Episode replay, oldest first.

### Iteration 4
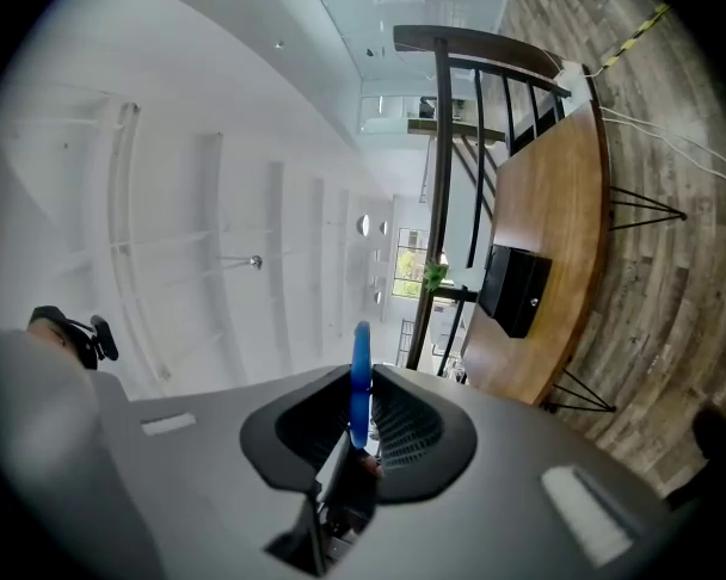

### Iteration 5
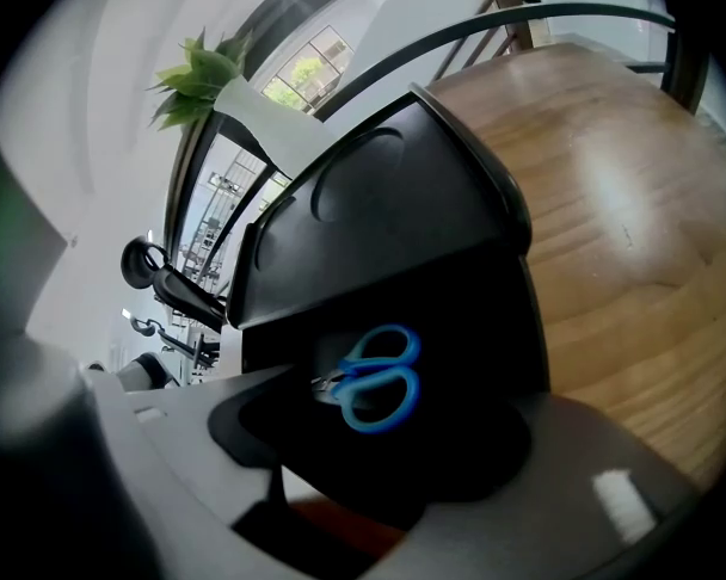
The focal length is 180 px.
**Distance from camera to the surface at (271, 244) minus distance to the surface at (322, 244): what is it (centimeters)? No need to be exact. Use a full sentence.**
In this image, the surface at (271, 244) is behind the surface at (322, 244) by roughly 5 cm.

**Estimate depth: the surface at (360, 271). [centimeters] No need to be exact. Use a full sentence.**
The camera is separated from the surface at (360, 271) by 9 cm.

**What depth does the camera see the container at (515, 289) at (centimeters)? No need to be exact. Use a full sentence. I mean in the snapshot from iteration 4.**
Looking through the camera, the container at (515, 289) is about 47 cm away.

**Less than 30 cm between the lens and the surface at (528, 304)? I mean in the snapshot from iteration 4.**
no

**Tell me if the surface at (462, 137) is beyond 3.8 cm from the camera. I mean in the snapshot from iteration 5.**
yes

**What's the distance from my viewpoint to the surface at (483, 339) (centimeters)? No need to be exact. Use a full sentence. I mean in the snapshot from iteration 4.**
The surface at (483, 339) appears at a camera distance of 75 cm.

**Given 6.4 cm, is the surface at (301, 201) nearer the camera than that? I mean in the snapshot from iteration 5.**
no

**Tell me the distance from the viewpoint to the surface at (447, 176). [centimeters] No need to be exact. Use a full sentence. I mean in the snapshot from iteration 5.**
The surface at (447, 176) appears at a camera distance of 7 cm.

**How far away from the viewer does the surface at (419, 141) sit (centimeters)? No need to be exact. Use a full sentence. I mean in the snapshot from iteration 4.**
The surface at (419, 141) appears at a camera distance of 270 cm.

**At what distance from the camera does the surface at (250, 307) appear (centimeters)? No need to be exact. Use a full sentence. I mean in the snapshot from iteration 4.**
The surface at (250, 307) lies at roughly 311 cm from the camera.

